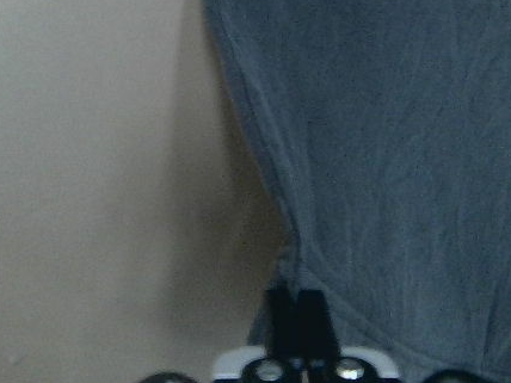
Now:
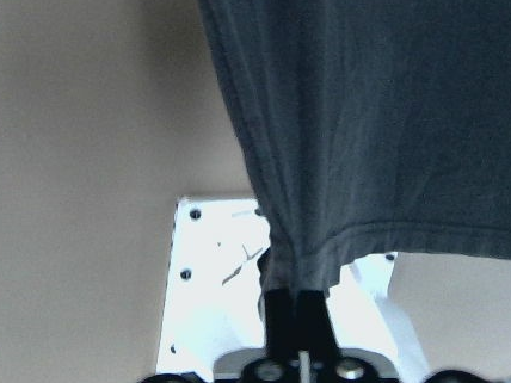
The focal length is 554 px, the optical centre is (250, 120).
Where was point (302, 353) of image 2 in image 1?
on the gripper
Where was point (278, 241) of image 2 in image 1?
moved
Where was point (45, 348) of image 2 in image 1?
out of view
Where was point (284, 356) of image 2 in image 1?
on the gripper
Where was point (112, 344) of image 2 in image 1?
out of view
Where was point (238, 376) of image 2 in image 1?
on the gripper
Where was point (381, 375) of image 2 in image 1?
on the gripper
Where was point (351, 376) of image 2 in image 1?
on the gripper
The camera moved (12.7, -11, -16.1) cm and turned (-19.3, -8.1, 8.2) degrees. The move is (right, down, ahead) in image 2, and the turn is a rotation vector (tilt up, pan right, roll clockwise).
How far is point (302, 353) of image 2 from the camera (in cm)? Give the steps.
Same point in image 1: it moves with the camera, so can't triangulate
Depth by eye ≈ 11.9 cm
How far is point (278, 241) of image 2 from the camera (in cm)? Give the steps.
Same point in image 1: it moved, so can't triangulate
Depth by eye ≈ 17.7 cm
